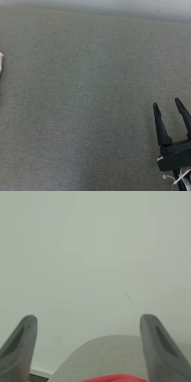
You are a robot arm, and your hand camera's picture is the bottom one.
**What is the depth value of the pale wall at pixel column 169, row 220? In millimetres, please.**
496 millimetres

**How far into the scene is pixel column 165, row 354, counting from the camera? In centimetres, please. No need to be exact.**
9 centimetres

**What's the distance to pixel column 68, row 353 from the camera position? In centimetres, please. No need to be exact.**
67 centimetres

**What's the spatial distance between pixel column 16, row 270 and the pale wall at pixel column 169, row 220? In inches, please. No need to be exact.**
15 inches

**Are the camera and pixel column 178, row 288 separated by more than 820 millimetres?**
no

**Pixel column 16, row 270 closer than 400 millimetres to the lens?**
no

